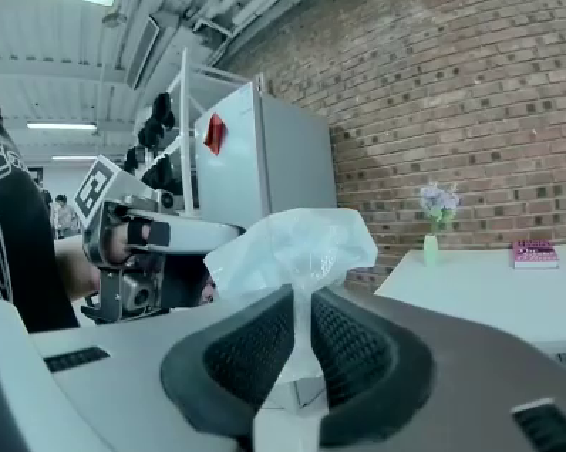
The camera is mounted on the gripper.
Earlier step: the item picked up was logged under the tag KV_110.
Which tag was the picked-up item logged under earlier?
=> KV_110
Camera-to-crumpled white plastic bag near (290, 250) range? Answer in a sentence.
=> Relative to the camera, the crumpled white plastic bag near (290, 250) sits at a depth of 12.0 centimetres.
How far into the scene is pixel (120, 49), counting from the camera? Answer in a sentence.
=> Seen from the camera, pixel (120, 49) lies at a depth of 171.2 centimetres.
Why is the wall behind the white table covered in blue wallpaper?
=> The wall isn't covered in blue wallpaper; it is bare brick.
Estimate the camera's range to pixel (151, 78). Answer in a sentence.
=> The estimated depth of pixel (151, 78) from the camera is 205.1 centimetres.
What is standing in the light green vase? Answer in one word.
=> Flowers
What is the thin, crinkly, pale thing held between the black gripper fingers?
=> a plastic bag
